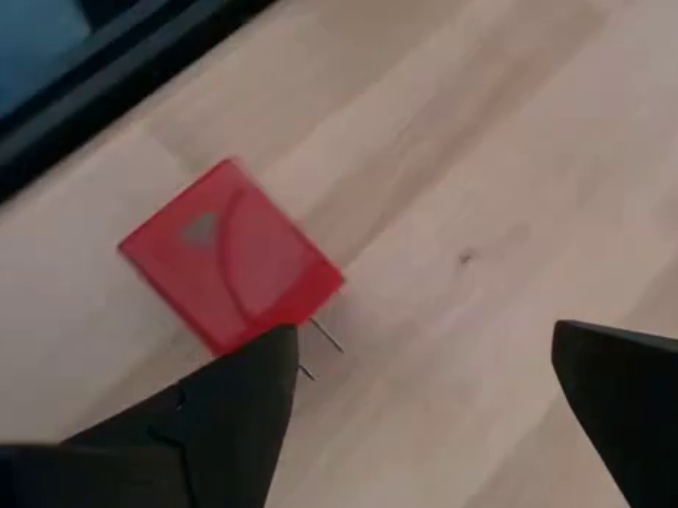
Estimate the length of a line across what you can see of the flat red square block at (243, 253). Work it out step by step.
Physical size ≈ 4.5 cm
Edges: (178, 316), (285, 215)
Apparent size = √((285 − 178)² + (316 − 215)²) = 147 px
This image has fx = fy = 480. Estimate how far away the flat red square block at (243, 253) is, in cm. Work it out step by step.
Depth = focal length × physical size / apparent size = 480 × 4.5 / 147 = 14.7 cm
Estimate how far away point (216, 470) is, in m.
0.067
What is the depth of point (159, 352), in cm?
16.6
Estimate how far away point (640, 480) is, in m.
0.079
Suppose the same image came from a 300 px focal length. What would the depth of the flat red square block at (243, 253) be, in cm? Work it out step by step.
Depth = focal length × physical size / apparent size = 300 × 4.5 / 147 = 9.2 cm
